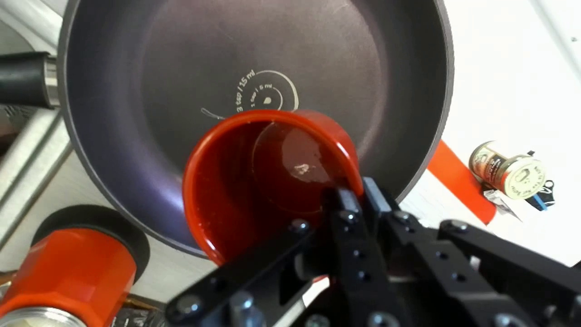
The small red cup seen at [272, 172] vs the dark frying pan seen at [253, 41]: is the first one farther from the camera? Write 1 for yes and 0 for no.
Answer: 0
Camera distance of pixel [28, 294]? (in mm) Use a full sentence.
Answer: In camera coordinates, pixel [28, 294] has a depth of 254 mm.
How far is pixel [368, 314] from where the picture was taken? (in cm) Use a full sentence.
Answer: The depth of pixel [368, 314] is 7.5 cm.
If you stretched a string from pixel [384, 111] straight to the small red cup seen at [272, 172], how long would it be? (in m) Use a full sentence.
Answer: The small red cup seen at [272, 172] lies at a distance from pixel [384, 111] of about 0.160 m.
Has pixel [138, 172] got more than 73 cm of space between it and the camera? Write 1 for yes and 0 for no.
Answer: 0
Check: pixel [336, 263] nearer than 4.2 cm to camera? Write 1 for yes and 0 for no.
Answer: 0
